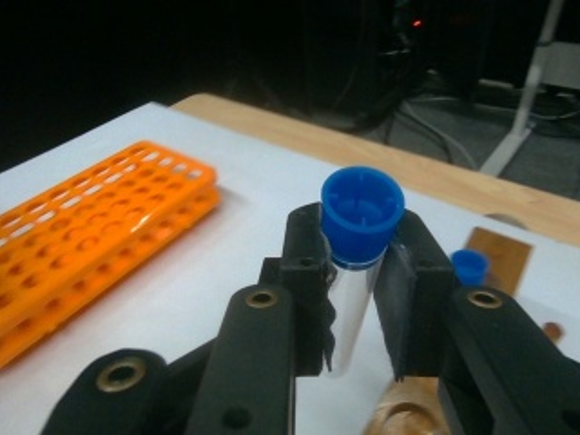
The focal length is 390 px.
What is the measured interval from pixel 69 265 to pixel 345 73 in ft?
4.587

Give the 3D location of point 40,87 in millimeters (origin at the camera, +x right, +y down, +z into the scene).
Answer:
(-622, -325, 1013)

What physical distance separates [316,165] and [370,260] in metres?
0.384

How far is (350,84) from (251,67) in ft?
1.369

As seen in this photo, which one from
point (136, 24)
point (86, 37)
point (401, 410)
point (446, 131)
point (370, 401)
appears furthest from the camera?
point (446, 131)

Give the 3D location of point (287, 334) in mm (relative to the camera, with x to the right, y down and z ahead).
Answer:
(0, 19, 63)

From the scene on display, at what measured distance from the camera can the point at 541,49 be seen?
4.356 ft

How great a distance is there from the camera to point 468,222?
363mm

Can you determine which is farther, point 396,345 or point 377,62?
point 377,62

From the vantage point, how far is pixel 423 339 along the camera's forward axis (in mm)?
80

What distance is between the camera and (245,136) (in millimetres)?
531

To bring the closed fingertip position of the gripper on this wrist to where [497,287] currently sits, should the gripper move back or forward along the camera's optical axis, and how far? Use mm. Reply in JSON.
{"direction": "forward", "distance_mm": 92}

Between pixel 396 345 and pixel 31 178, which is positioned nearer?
pixel 396 345

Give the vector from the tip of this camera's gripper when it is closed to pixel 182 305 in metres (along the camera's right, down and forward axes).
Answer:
(-0.103, 0.064, 0.216)

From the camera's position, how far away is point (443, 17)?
170.2 cm

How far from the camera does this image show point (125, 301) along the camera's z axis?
336 millimetres

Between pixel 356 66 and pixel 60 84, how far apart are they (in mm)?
987

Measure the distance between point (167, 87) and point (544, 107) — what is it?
5.274 ft

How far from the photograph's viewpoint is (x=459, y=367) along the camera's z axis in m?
0.069

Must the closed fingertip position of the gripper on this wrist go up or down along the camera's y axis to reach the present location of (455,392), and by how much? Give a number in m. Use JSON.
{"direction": "down", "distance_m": 0.024}

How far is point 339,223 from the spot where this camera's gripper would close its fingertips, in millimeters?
35

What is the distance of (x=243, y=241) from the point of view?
377mm

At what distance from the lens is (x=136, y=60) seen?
1259 mm

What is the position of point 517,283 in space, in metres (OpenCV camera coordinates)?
(0.123, 0.036, 0.205)

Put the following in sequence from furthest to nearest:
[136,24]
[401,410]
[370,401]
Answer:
[136,24]
[370,401]
[401,410]

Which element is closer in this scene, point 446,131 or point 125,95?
point 125,95

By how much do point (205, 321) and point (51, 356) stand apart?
0.116 metres
